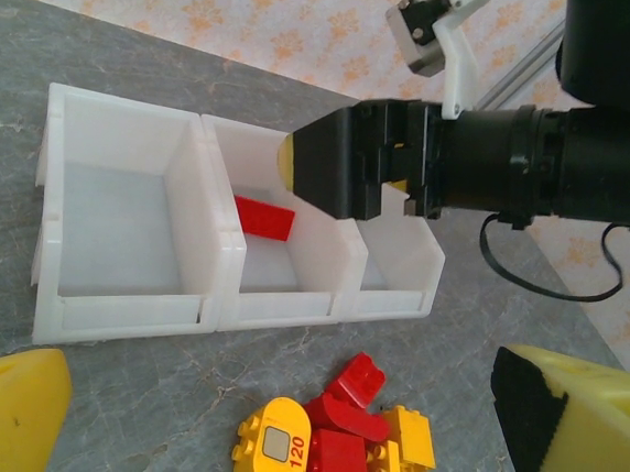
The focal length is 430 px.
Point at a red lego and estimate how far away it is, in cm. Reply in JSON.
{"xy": [263, 219], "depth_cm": 42.5}
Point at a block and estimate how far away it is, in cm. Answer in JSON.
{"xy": [335, 452], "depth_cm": 30.1}
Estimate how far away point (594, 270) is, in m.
0.72
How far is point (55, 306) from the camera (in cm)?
25.5
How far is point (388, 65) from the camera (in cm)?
76.5
